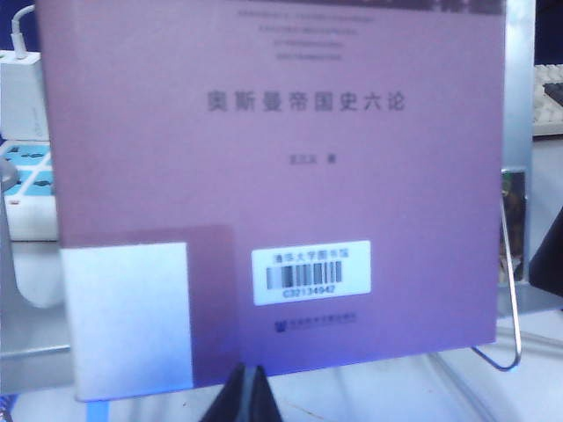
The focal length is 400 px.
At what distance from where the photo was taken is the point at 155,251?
0.120 metres

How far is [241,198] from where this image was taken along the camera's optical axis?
0.124m

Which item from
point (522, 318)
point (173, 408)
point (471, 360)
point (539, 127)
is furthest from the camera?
point (539, 127)

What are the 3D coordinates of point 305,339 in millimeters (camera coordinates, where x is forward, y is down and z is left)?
(135, 43, -6)

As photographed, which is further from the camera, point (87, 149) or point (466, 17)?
point (466, 17)

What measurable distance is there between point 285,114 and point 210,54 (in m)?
0.028

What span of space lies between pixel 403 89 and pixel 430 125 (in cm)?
1.6

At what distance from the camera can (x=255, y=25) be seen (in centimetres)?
11.8

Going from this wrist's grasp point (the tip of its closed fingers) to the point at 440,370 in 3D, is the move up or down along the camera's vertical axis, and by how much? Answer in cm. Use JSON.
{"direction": "down", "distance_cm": 5.8}

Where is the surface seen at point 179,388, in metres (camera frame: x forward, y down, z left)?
(0.126, 0.055, 0.035)

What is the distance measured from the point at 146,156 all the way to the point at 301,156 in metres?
0.047

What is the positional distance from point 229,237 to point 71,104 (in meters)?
0.057

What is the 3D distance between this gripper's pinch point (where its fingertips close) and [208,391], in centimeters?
15.3

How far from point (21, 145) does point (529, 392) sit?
47.4 cm

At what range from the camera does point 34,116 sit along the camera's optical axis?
13.59 inches

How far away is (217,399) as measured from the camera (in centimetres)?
8.1

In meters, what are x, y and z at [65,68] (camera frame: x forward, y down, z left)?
(0.108, -0.039, 0.060)

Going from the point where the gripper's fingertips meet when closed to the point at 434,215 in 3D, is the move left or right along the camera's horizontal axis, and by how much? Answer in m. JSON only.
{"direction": "right", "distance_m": 0.061}

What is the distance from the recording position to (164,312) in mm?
122

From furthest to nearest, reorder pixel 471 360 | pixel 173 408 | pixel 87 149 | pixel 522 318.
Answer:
pixel 522 318, pixel 471 360, pixel 173 408, pixel 87 149

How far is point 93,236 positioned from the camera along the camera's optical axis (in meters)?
0.115

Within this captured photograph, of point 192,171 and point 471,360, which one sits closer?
point 192,171

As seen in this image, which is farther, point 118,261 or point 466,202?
point 466,202

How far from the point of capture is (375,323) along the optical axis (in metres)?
0.141

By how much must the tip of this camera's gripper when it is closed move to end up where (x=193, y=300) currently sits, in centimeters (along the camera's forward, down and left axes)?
(2.9, -1.1, 2.0)

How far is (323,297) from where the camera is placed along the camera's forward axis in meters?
0.135

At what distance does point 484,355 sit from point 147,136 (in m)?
0.228
